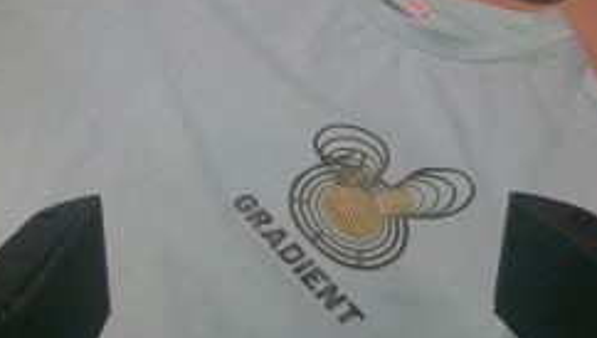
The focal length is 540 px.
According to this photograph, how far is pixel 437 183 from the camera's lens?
23.7 cm

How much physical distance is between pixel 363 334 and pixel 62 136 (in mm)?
149

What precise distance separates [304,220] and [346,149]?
0.042 m

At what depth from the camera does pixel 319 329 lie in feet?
0.633

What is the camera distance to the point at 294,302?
7.77 inches

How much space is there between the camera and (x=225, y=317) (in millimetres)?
190

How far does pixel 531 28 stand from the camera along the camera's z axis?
0.308 meters

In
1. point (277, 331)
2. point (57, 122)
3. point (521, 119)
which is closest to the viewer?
point (277, 331)

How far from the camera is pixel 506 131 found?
0.260 metres

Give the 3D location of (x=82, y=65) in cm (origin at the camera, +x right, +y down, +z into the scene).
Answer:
(-10.3, -5.0, 25.0)

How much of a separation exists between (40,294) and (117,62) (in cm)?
20.6

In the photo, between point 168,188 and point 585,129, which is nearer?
point 168,188

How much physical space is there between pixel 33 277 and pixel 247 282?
0.137m

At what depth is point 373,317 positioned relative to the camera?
0.198 meters

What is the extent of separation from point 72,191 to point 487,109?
7.63 inches

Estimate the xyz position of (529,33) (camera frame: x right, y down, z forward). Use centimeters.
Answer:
(12.4, -7.3, 30.4)

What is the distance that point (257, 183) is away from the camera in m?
0.225

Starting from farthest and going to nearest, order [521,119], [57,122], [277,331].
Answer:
[521,119], [57,122], [277,331]

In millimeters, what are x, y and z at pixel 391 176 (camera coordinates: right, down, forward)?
(39, 3, 236)

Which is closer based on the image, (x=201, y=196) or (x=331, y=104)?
(x=201, y=196)

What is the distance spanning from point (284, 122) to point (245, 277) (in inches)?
3.10

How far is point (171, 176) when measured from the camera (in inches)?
8.72

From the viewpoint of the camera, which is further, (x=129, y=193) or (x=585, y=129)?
(x=585, y=129)
